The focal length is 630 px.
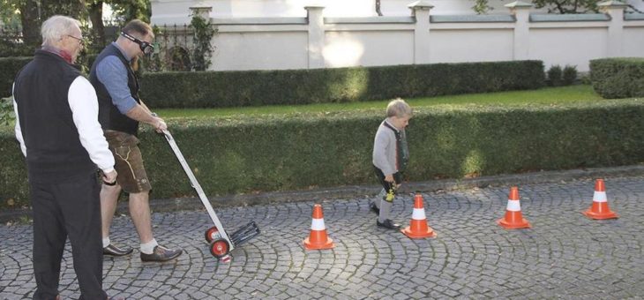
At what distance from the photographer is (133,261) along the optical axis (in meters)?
5.51

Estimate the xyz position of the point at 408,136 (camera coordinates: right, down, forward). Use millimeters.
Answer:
(1128, -178, 8133)

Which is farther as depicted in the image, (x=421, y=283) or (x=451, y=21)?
(x=451, y=21)

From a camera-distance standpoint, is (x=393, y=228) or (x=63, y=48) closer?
(x=63, y=48)

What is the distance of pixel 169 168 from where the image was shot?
294 inches

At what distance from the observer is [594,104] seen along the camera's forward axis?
908cm

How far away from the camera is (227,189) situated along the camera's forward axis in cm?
764

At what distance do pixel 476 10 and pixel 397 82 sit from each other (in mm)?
7348

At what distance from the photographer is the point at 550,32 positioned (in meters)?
19.9

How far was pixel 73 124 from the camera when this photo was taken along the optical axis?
4.07m

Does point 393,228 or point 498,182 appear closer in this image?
point 393,228

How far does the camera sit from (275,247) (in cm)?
586

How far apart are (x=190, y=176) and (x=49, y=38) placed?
5.71 ft

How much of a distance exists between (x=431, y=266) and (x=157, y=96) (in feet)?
39.2

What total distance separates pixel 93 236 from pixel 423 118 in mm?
4997

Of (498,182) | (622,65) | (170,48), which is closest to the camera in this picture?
(498,182)

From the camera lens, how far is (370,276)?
5.13 m

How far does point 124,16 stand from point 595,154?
16.7m

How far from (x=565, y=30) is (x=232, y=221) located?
16.3 m

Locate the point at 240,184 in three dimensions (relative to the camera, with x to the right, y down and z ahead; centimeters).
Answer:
(-100, 43, 766)

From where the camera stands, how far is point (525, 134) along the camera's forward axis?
8.55 meters

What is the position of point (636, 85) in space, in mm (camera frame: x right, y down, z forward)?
(7398, -1525, 14734)

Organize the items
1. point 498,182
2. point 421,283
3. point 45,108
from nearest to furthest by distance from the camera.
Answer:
1. point 45,108
2. point 421,283
3. point 498,182
